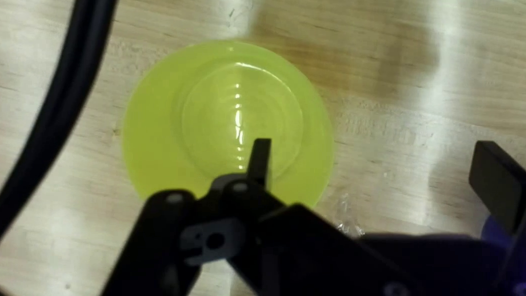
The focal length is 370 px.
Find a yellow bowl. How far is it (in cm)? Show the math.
Pixel: (225, 105)
Edge pixels: (123, 117), (331, 127)
Apparent size = √((331 − 123)² + (127 − 117)²) = 208 px
Real size ≈ 12.5 cm
Distance = focal length × real size / apparent size = 370 × 12.5 / 208 = 22.2 cm
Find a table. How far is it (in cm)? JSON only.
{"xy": [386, 125], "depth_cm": 24.6}
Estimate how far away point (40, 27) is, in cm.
23.5
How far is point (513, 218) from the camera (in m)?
0.130
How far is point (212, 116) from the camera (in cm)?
24.6
